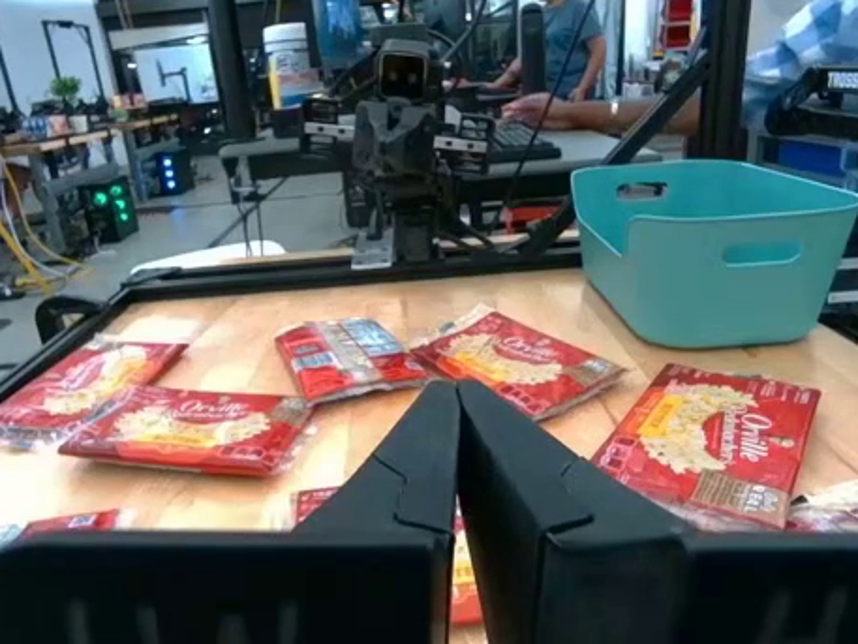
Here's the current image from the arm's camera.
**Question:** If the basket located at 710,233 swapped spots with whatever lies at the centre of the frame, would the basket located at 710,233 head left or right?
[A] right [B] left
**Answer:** B

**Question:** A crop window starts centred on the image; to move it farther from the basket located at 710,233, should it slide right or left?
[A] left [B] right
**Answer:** A

